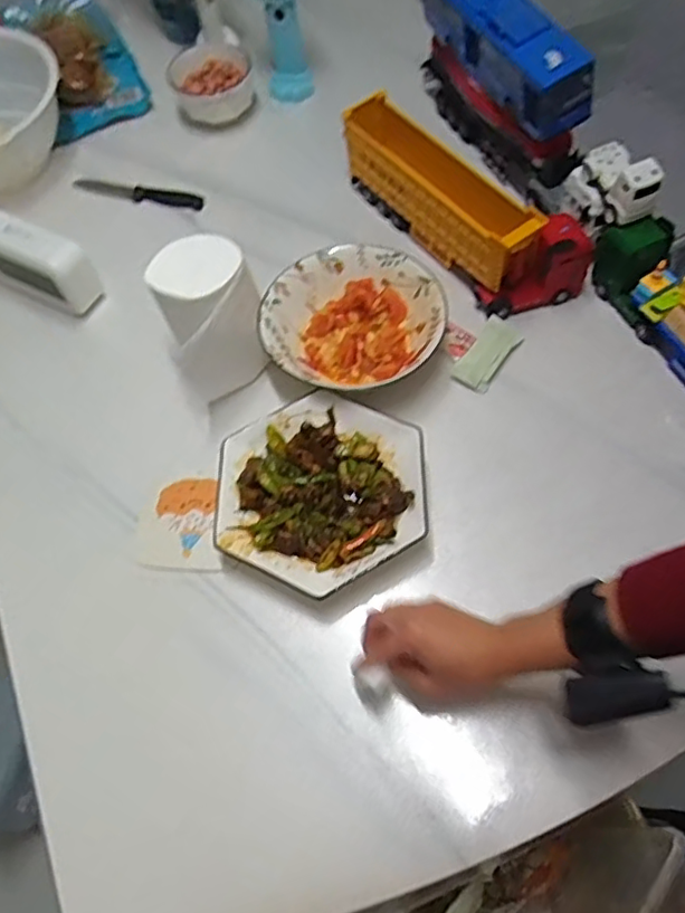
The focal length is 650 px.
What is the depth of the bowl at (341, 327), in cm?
69.9
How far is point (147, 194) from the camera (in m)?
0.831
